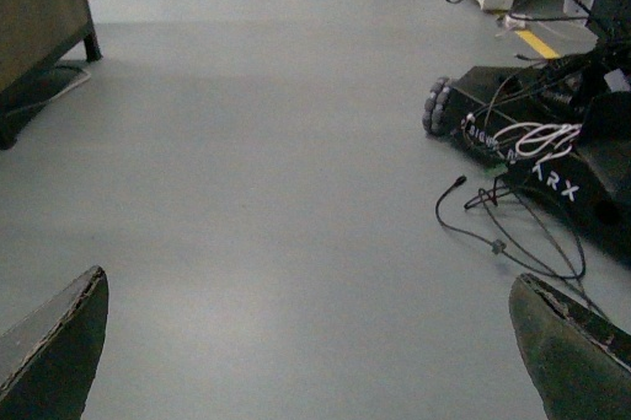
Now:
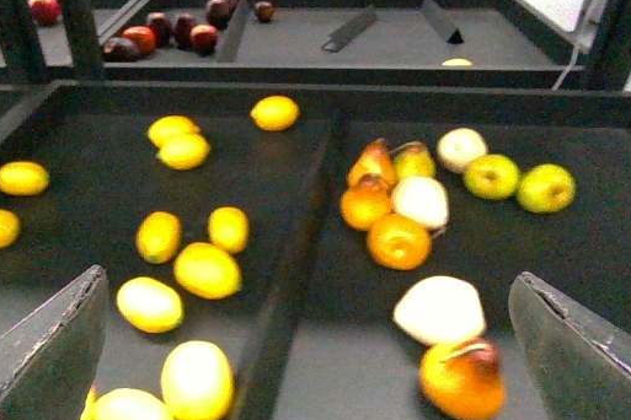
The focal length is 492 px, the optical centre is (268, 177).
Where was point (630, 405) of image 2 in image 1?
on the gripper
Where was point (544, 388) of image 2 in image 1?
on the gripper
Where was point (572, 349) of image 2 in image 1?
on the gripper
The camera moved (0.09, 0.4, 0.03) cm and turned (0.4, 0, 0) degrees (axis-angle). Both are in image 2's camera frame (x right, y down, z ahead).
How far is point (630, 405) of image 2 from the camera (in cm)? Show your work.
Match in image 1: it moves with the camera, so can't triangulate
Depth: about 7.1 cm
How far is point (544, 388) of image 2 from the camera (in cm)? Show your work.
Match in image 1: it moves with the camera, so can't triangulate
Depth: about 8.9 cm
